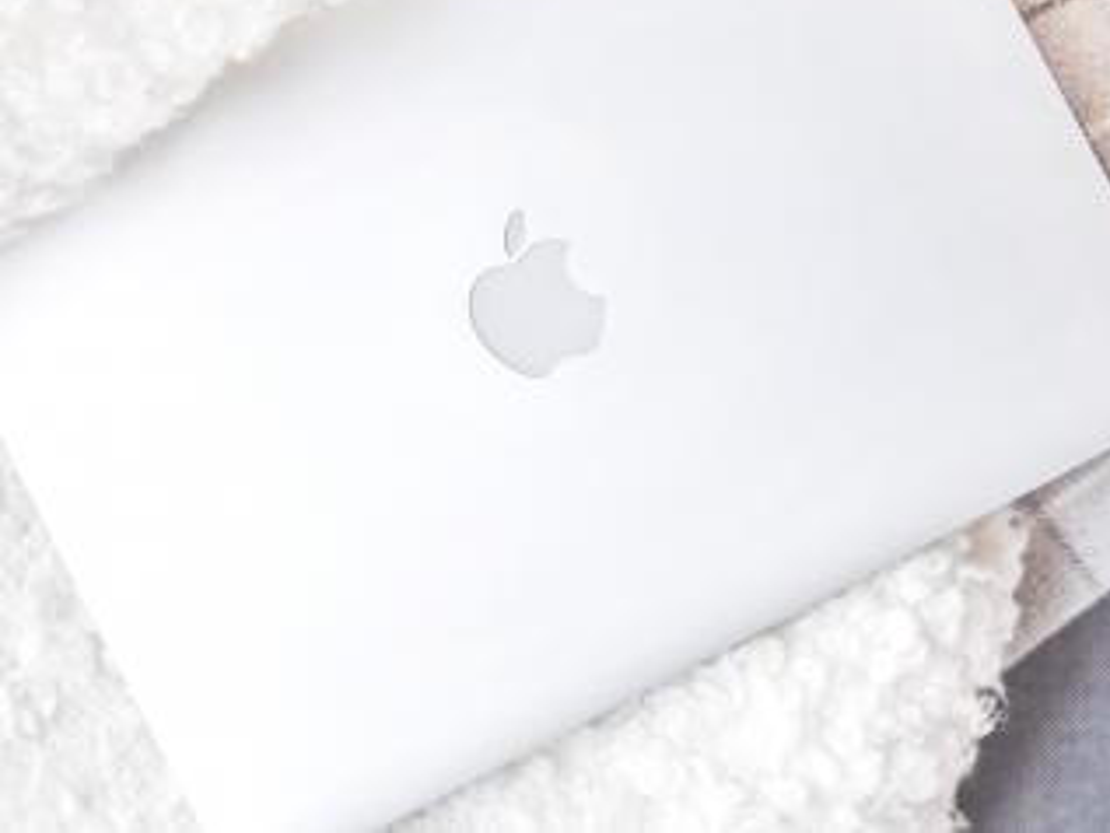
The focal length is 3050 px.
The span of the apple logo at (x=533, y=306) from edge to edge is 4.1 cm.
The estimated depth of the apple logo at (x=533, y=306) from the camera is 82.3 cm.
